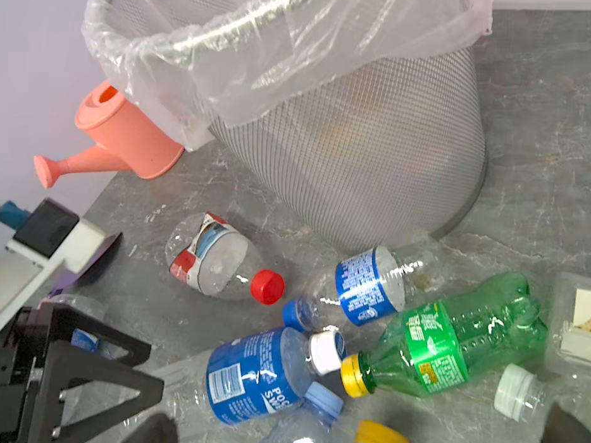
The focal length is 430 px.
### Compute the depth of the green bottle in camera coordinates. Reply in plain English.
The camera sees the green bottle at a depth of 31.1 cm.

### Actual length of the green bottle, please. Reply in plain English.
Judging from the image, the green bottle is about 15.8 cm long.

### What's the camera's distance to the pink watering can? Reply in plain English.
The pink watering can appears at a camera distance of 62.1 cm.

